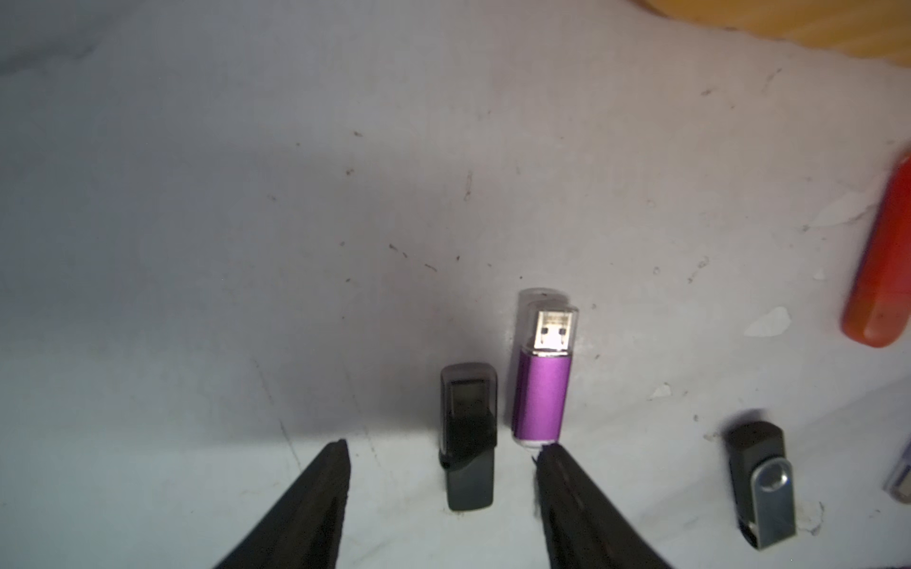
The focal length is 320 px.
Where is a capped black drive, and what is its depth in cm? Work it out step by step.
Location: (469, 435)
Edge pixels: (466, 510), (470, 362)
Size in pixels = sqrt((470 - 466)^2 + (510 - 362)^2) = 148 px
Actual size: about 5.5 cm
Depth = focal length * actual size / size in pixels = 320 * 5.5 / 148 = 11.9 cm
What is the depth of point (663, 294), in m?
0.111
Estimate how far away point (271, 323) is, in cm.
10.3
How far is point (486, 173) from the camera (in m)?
0.097
